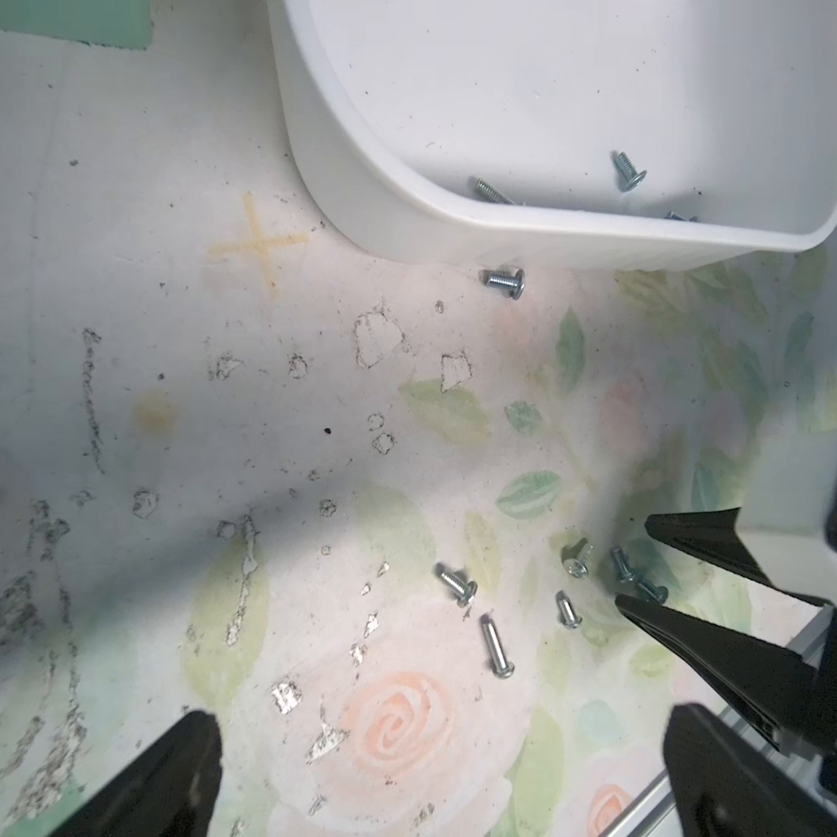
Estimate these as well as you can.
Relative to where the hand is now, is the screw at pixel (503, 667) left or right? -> right
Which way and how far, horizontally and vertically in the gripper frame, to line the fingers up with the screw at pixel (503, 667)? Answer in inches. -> right: 1 in / down: 3 in
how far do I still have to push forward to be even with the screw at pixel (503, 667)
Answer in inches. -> 3 in
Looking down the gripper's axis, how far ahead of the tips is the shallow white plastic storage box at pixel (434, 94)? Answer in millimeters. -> 163 mm
